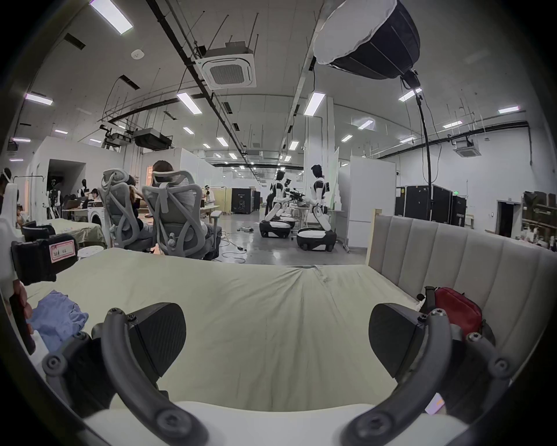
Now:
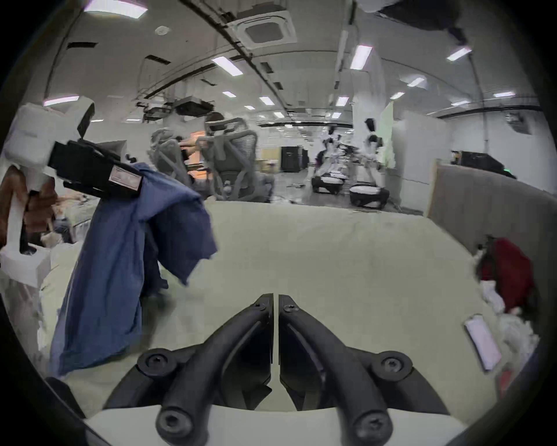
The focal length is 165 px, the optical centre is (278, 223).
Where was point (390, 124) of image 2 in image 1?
[336, 169]
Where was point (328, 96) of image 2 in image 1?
[282, 140]
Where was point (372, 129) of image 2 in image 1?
[319, 175]
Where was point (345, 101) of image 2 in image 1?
[296, 145]
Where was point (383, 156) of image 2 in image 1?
[329, 200]
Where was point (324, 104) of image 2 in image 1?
[278, 147]
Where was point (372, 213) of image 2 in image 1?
[310, 269]
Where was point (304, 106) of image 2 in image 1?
[258, 148]
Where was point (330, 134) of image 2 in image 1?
[279, 180]
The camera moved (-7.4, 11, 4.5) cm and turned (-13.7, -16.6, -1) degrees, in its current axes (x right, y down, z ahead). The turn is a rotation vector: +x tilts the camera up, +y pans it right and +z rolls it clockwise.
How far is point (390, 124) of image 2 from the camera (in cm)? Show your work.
In image 1: (336, 169)
Lens distortion: too large to triangulate
Estimated depth ≈ 240.5 cm
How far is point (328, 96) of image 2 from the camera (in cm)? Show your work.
In image 1: (282, 140)
Lens distortion: too large to triangulate
Estimated depth ≈ 562.4 cm
